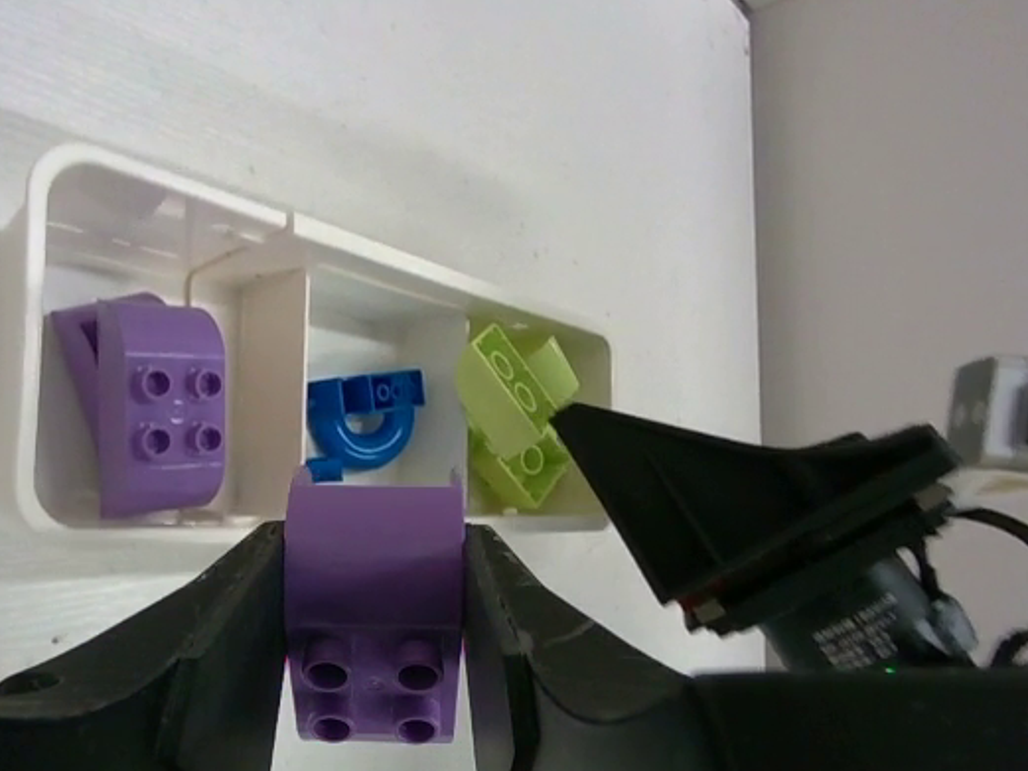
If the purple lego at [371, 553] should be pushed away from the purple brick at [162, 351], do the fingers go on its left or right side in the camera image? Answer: left
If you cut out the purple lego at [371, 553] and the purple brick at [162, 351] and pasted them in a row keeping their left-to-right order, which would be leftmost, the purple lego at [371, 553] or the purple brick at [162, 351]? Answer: the purple brick
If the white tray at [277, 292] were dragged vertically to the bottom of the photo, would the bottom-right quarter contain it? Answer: no
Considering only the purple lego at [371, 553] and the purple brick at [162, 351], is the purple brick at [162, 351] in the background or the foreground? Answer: the background
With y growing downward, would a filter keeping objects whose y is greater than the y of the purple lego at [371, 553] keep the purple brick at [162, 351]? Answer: no
